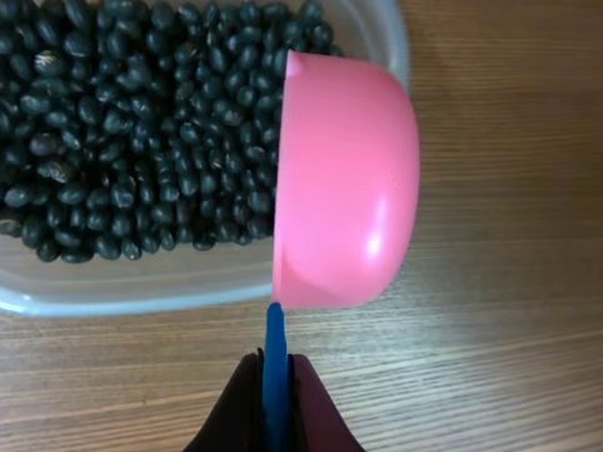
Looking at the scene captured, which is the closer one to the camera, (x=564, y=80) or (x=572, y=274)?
(x=564, y=80)

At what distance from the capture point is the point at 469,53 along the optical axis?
224 mm

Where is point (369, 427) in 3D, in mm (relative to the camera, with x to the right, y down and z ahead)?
(48, 142, 289)

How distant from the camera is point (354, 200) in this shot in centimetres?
10.4

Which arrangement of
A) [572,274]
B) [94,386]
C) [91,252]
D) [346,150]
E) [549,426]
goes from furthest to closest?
[549,426] > [572,274] > [94,386] > [91,252] > [346,150]

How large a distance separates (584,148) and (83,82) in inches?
11.22

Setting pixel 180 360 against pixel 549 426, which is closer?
pixel 180 360

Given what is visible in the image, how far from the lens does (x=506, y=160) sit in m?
0.25

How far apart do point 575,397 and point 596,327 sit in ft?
0.21

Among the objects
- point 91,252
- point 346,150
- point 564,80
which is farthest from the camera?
point 564,80

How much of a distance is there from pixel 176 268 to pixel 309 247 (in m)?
0.07

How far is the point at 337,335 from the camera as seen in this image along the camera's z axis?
0.26 metres

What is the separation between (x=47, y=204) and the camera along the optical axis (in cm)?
14.0

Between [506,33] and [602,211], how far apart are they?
5.71 inches

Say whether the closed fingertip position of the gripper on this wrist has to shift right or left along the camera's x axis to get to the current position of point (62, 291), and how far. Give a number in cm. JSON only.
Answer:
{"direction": "left", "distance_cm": 7.5}

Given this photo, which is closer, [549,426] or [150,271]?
[150,271]

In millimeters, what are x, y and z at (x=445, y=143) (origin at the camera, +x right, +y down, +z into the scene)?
(81, -47, 237)

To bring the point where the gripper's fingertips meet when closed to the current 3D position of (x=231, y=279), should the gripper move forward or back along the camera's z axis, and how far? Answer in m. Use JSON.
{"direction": "forward", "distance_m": 0.056}

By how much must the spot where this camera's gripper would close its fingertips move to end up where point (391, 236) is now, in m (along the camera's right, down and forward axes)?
(0.029, -0.032, 0.013)

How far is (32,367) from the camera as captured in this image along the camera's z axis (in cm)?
20.8

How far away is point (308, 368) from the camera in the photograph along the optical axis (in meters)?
0.09

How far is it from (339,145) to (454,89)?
0.15 m

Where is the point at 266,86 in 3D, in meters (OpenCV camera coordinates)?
(-0.014, -0.055, 0.159)

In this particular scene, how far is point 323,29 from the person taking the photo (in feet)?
0.50

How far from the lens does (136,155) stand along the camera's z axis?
0.16m

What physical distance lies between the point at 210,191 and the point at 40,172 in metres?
0.06

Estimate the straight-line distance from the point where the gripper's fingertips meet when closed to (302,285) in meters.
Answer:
0.03
